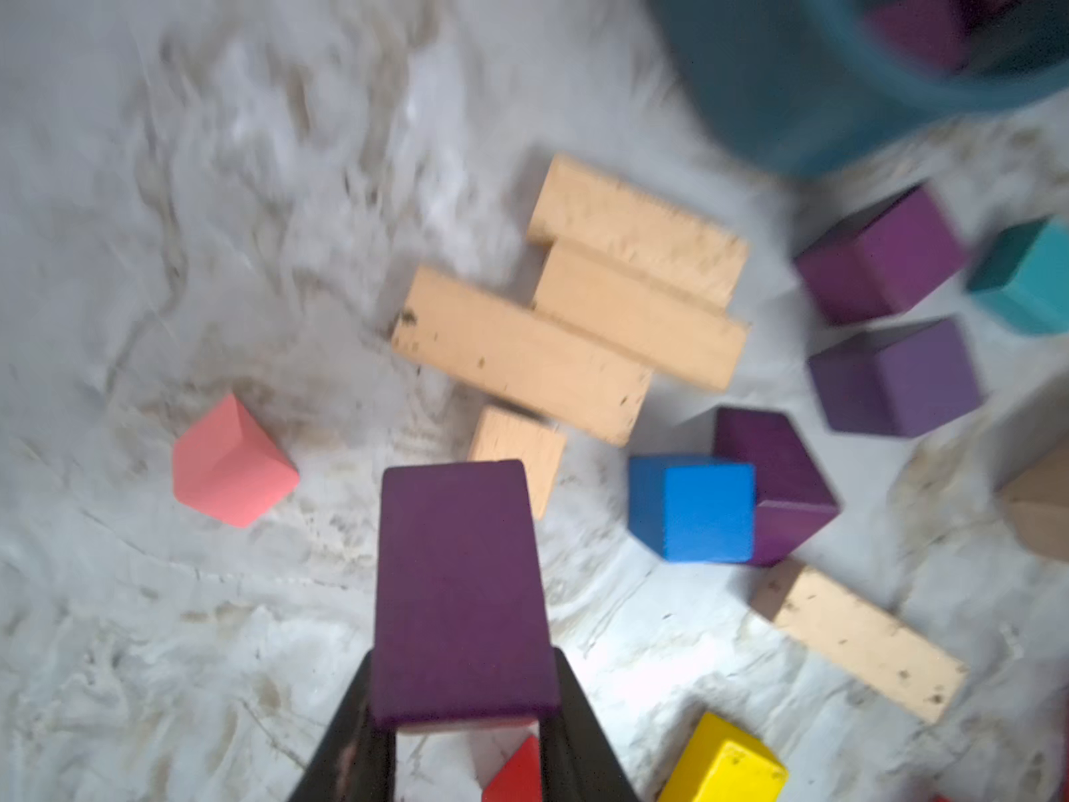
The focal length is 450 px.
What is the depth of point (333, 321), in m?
0.16
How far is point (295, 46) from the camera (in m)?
0.16
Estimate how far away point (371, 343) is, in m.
0.16
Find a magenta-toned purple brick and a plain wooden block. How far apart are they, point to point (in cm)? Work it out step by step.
Magenta-toned purple brick: at (890, 252), depth ≈ 14.0 cm
Plain wooden block: at (810, 605), depth ≈ 15.9 cm
Gap in the image plane ≈ 11.1 cm
Depth gap = 15.9 - 14.0 = 1.9 cm
Straight-line distance = sqrt(gap in the image plane^2 + depth gap^2) = sqrt(11.1^2 + 1.9^2) = 11.3 cm
